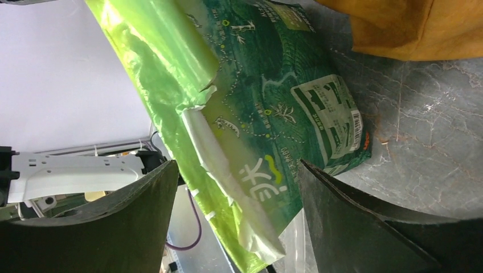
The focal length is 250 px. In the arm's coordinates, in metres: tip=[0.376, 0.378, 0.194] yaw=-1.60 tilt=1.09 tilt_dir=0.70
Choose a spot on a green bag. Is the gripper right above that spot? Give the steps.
Green bag: at (274, 116)
Going straight down, the gripper lands at: (317, 148)
Error right in the picture ≈ -0.021 m
Error up in the picture ≈ 0.026 m
Picture right, in the arm's axes = (cos(yaw), sin(yaw)) = (cos(-1.60), sin(-1.60)) = (-0.029, -1.000)
Picture up, in the arm's axes = (-sin(yaw), cos(yaw)) = (1.000, -0.029)
Move = error right * picture right + error up * picture up = -0.021 * (-0.029, -1.000) + 0.026 * (1.000, -0.029) = (0.027, 0.020) m
Goal = tip + move = (0.376, 0.378) + (0.027, 0.020) = (0.403, 0.398) m
Distance to move = sqrt(0.027^2 + 0.020^2) = 0.034 m
Lined up (within 0.02 m)? 0.034 >= 0.02, so no
